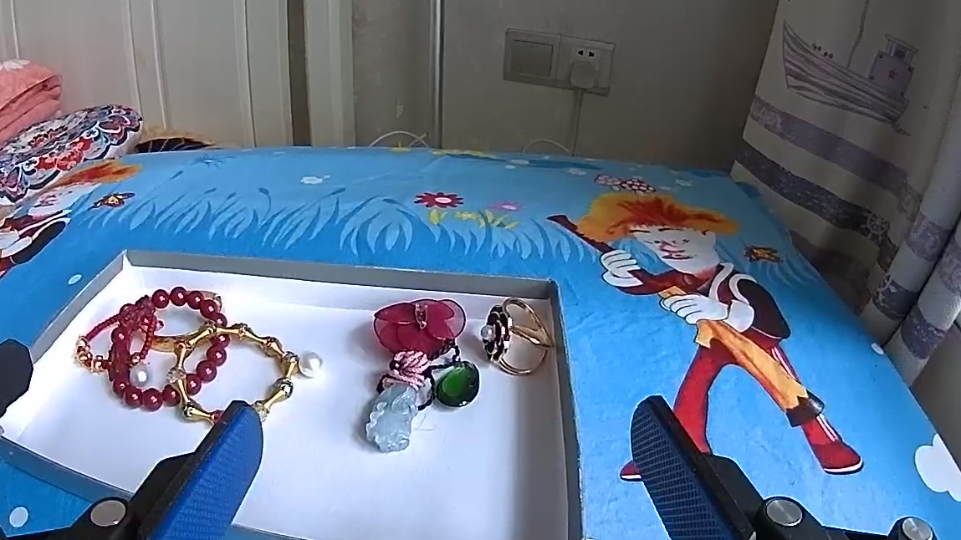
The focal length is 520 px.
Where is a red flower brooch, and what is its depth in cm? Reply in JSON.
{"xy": [416, 322], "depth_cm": 26.7}
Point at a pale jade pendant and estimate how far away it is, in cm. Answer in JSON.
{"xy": [391, 418], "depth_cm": 22.5}
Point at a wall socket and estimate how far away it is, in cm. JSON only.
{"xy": [559, 58], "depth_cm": 75.7}
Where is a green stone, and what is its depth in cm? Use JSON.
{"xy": [458, 384], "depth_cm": 25.2}
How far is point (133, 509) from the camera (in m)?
0.068
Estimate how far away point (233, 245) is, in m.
0.375
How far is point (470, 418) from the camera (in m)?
0.241
